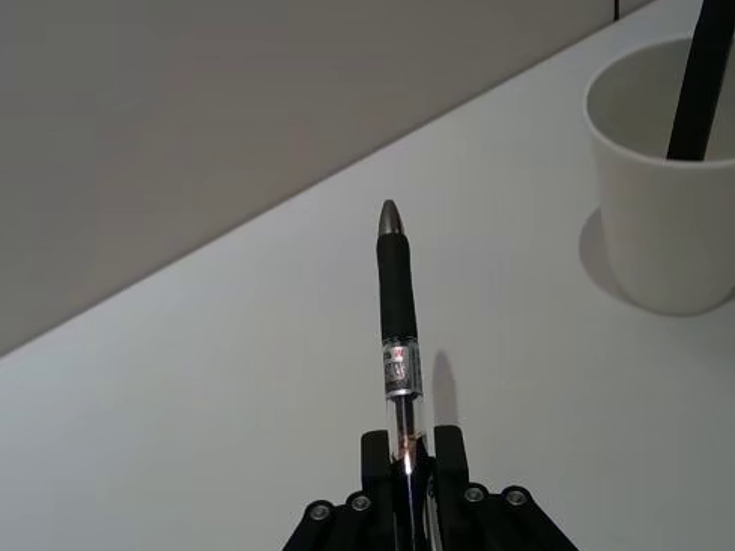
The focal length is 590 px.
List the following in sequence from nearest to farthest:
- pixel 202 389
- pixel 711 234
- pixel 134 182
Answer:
pixel 711 234 → pixel 202 389 → pixel 134 182

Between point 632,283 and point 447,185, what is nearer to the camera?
point 632,283

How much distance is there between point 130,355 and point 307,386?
11.6 cm

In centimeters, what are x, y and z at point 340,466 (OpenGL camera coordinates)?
(-1.4, -9.8, -30.7)

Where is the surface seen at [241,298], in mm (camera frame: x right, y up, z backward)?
(-78, -14, -371)

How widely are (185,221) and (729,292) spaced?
0.362m

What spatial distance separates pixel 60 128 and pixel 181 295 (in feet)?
0.423

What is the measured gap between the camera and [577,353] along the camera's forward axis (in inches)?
12.33

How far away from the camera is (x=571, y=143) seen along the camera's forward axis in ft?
1.302

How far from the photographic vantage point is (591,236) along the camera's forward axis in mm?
354

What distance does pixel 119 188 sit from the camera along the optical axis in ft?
1.361

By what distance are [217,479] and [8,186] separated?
0.236 meters

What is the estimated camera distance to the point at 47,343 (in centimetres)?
38.0

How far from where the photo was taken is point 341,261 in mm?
374

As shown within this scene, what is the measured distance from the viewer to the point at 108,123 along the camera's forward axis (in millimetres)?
383

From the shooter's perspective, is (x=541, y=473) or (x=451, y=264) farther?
(x=451, y=264)

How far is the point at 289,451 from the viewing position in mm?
315
